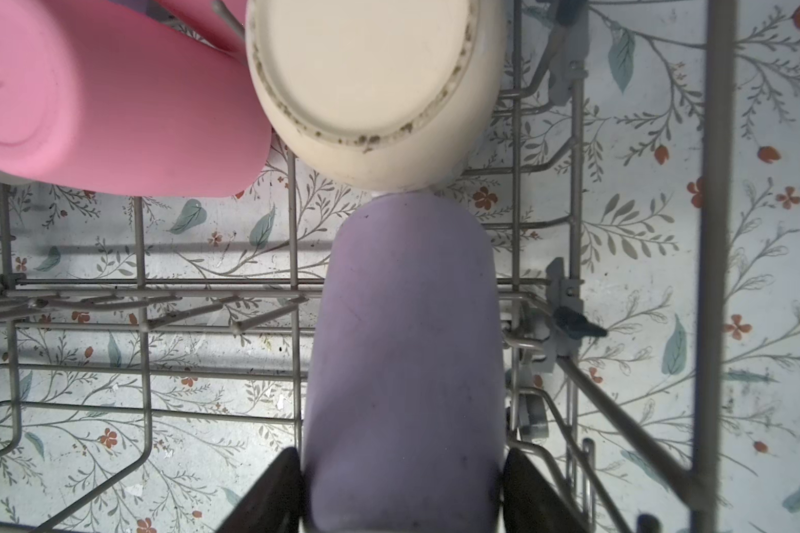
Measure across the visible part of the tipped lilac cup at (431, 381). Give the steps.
True size ~ 6.0 cm
Edge pixels: (309, 371), (504, 388)
Size in pixels = sqrt((504 - 309)**2 + (388 - 371)**2) = 196 px
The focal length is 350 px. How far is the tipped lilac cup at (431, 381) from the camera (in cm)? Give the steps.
Depth = focal length * true size / size in pixels = 350 * 6.0 / 196 = 10.7 cm
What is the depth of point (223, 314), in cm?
25.8
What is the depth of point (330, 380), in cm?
10.1
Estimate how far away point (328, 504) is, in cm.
8.2
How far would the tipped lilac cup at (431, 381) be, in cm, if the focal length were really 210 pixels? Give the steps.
Depth = focal length * true size / size in pixels = 210 * 6.0 / 196 = 6.4 cm
